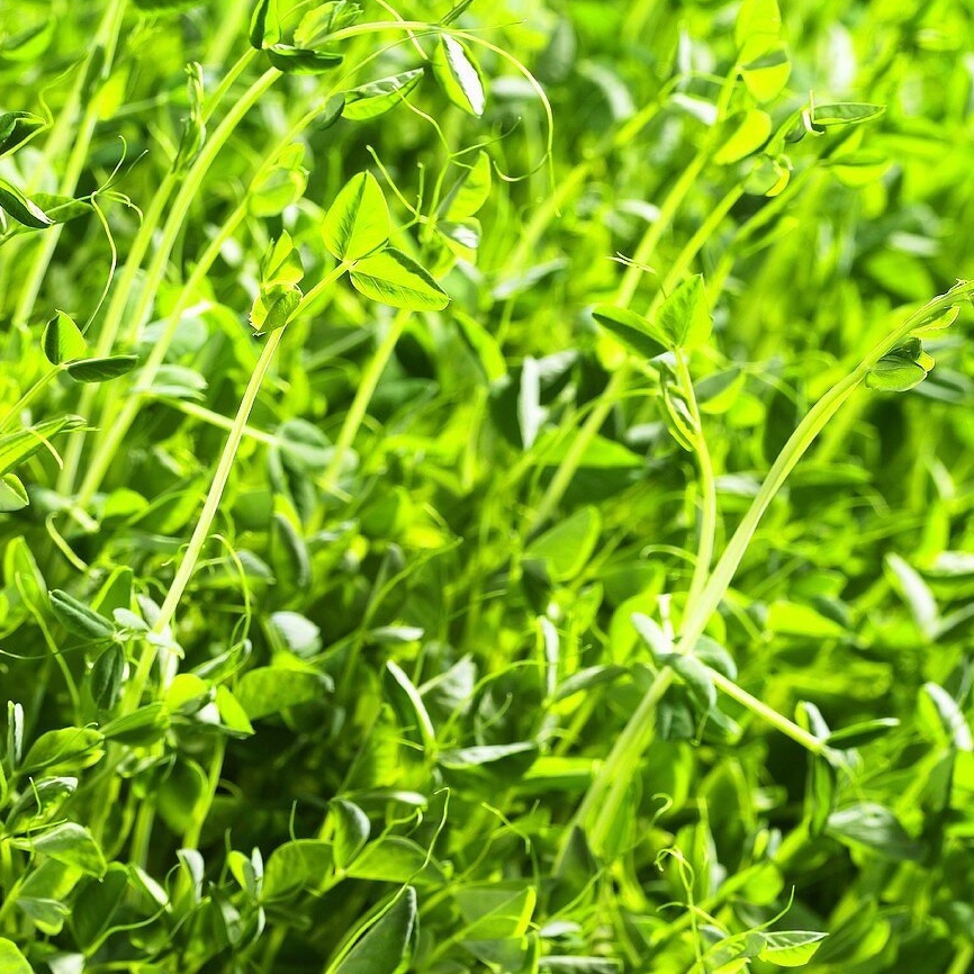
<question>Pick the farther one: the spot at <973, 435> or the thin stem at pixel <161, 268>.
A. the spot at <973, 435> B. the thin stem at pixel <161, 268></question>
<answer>A. the spot at <973, 435></answer>
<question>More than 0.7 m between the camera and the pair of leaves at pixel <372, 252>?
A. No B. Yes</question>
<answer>A. No</answer>
